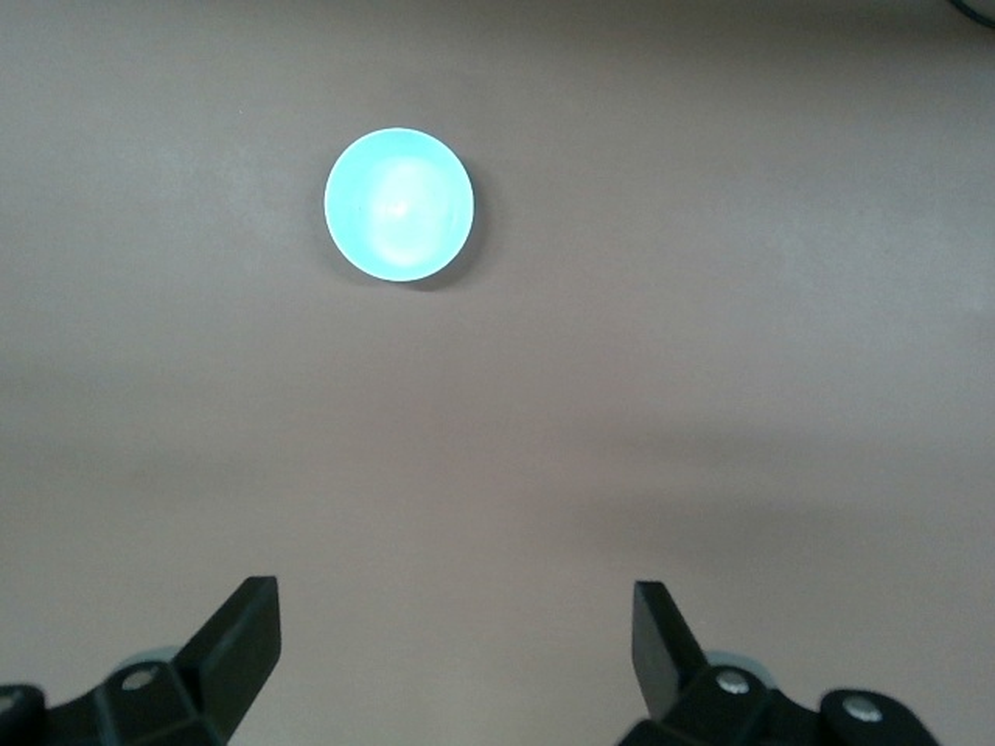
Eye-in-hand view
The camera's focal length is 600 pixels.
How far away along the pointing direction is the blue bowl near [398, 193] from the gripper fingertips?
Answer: 37.6cm
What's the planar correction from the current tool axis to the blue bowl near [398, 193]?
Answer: left: 7.4cm / up: 17.4cm
